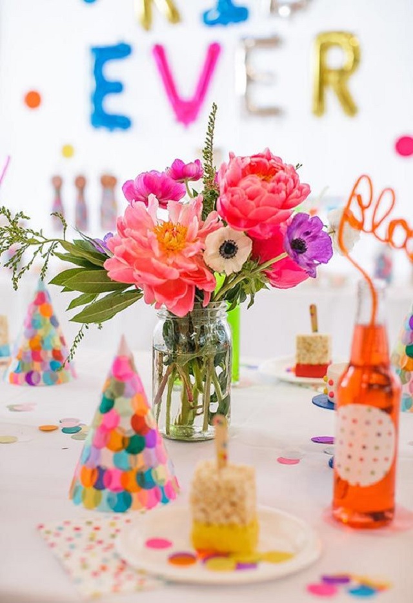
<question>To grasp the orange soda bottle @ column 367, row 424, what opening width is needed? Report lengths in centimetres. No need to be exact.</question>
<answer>6 centimetres wide.</answer>
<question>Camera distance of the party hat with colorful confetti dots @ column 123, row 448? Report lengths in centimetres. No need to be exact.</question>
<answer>I'd estimate 120 centimetres.</answer>
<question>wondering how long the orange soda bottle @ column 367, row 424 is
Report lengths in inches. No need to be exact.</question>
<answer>I'd say 9 inches.</answer>
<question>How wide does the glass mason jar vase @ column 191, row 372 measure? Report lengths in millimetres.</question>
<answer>89 millimetres wide.</answer>
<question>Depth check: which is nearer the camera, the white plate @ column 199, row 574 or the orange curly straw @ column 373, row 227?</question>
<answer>The white plate is the nearer one.</answer>
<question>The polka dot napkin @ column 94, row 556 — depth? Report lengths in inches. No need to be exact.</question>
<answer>Approximately 43 inches.</answer>
